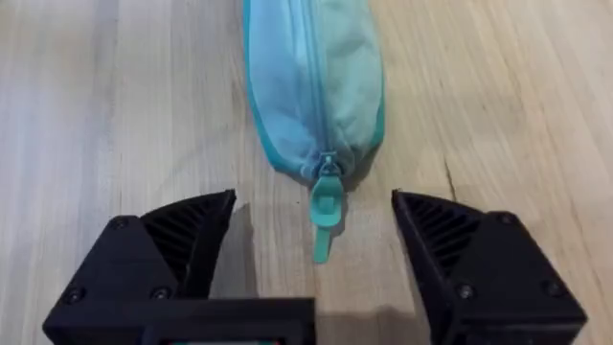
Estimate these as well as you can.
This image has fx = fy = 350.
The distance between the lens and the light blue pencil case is 17.8 cm.
